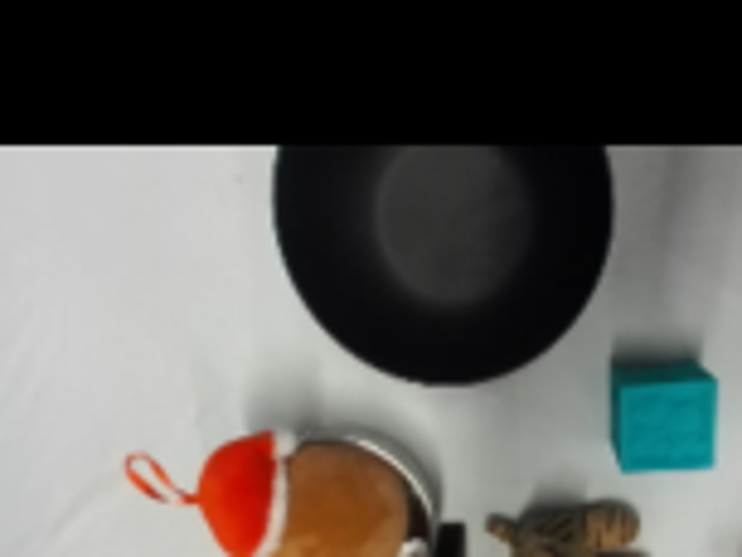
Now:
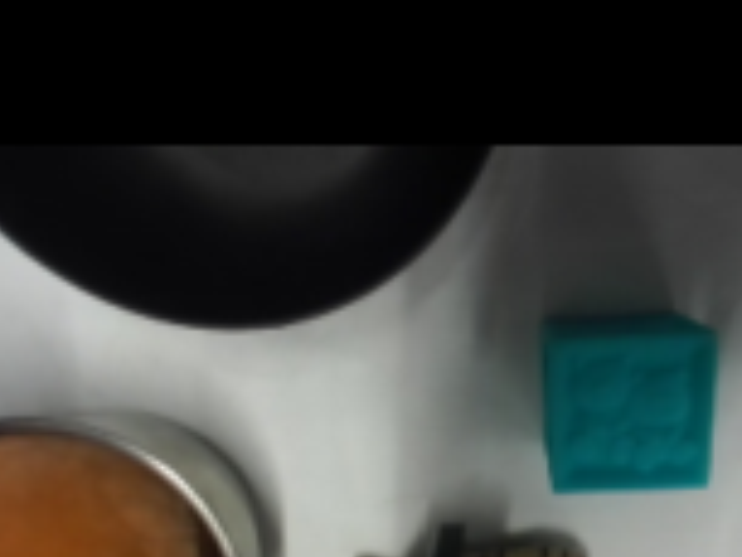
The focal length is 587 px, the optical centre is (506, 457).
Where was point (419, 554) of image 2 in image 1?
[529, 513]
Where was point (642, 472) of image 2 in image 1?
[673, 460]
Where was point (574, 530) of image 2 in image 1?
[630, 498]
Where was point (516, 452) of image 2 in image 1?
[592, 448]
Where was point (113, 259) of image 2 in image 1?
[381, 347]
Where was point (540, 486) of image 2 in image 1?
[609, 469]
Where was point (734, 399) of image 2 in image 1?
[731, 413]
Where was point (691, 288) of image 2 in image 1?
[702, 346]
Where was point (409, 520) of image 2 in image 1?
[523, 492]
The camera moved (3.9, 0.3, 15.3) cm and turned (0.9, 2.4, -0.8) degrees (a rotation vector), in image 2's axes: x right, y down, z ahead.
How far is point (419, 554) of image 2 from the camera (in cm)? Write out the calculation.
In image 1: (529, 513)
Lens distortion: small
Corrected for the turn = (529, 513) rotated by (-0.9, -2.4, 0.8) degrees = (504, 522)
Parallax in x = 504 - 419 = 85 px
Pixels from centre = 504 - 506 = -2 px
Depth = (focal length * move right - pixels from centre * move ahead) / parallax = (587 * 3.9 - (-2) * 15.3) / 85 = (2289.3 - (-30.6)) / 85 = 2319.9 / 85 = 27.3 cm
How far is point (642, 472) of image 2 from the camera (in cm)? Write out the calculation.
In image 1: (673, 460)
Lens distortion: small
Corrected for the turn = (673, 460) rotated by (-0.9, -2.4, 0.8) degrees = (647, 471)
Parallax in x = 647 - 642 = 5 px, too small to triangulate
Depth by eye ≈ 21.0 cm
